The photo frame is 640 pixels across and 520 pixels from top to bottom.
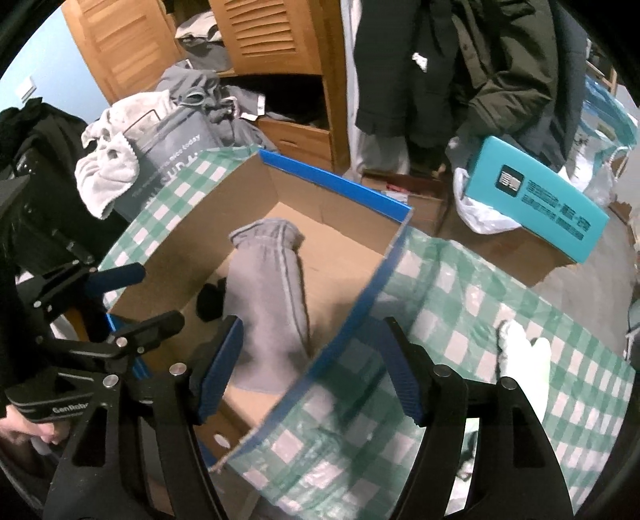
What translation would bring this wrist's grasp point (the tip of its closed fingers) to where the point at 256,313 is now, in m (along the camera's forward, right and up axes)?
(0.127, -0.058, -0.022)

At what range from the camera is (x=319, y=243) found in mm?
355

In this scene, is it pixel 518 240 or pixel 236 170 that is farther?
pixel 518 240

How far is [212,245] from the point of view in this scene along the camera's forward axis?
13.25 inches

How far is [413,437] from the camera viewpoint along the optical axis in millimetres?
208

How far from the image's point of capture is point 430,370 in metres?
0.073

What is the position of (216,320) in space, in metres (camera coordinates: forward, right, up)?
(0.320, -0.130, -0.086)

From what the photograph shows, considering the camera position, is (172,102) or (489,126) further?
(172,102)

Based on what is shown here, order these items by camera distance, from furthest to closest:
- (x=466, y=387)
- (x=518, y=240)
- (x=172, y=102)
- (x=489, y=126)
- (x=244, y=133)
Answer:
(x=244, y=133) → (x=172, y=102) → (x=518, y=240) → (x=489, y=126) → (x=466, y=387)

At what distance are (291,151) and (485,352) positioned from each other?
914 millimetres

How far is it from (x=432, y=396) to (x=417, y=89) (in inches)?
21.61

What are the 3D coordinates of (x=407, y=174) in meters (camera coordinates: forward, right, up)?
(0.750, 0.327, 0.283)

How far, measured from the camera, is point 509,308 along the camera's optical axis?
0.248m

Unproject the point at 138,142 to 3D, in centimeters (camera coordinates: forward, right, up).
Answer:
(42.0, -39.4, 26.8)

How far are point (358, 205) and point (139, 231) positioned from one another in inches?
18.24

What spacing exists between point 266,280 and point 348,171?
744 mm

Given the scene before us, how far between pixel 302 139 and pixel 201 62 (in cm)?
63.5

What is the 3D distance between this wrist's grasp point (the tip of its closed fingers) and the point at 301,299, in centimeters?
16.4

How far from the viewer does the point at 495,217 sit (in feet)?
1.243

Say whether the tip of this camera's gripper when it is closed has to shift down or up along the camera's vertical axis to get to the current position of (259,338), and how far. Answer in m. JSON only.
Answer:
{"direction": "down", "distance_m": 0.048}

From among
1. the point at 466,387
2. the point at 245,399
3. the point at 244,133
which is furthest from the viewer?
the point at 244,133

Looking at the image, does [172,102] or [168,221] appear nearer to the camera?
[168,221]

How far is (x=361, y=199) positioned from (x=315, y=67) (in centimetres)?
53.7

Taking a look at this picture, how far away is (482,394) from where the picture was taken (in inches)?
2.40

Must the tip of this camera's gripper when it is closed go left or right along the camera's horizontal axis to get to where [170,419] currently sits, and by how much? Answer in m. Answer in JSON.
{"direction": "left", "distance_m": 0.040}

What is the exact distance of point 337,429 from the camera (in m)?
0.221

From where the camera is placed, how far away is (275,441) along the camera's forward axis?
22.8 cm
